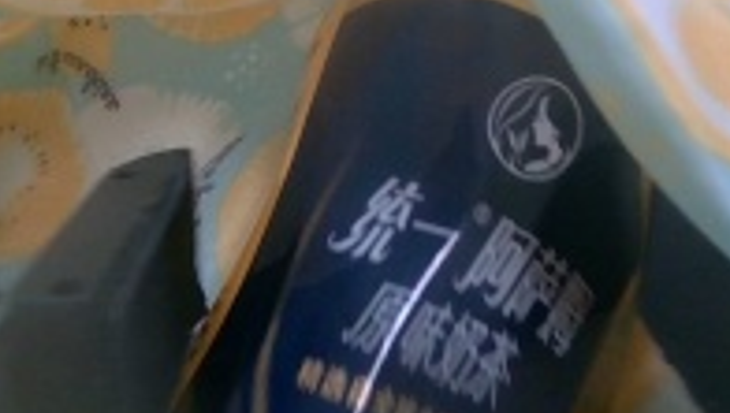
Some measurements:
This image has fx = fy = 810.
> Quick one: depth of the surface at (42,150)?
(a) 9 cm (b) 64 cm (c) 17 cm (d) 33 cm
c
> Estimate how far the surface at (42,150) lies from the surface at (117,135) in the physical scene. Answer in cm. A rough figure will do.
2 cm
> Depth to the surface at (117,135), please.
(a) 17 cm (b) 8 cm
a
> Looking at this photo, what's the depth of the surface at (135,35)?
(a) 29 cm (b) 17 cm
b
